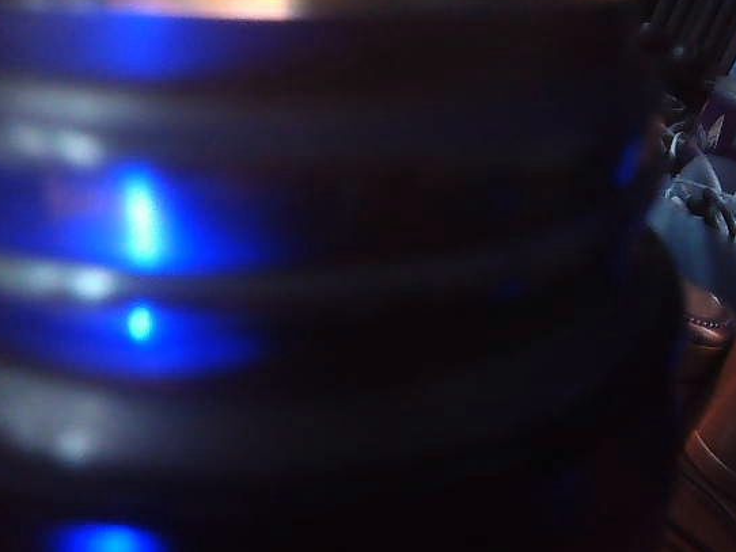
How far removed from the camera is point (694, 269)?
399 millimetres

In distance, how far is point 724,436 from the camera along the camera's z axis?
1.051 ft

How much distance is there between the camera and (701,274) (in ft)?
1.301

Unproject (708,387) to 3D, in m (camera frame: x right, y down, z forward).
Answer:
(0.186, 0.061, 0.335)

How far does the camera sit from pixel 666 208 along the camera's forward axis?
410 mm

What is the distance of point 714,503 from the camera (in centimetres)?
32.2

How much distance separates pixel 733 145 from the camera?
0.599m

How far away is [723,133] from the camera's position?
1.988 feet

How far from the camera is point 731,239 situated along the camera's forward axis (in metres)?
0.384

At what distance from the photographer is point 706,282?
1.297 ft
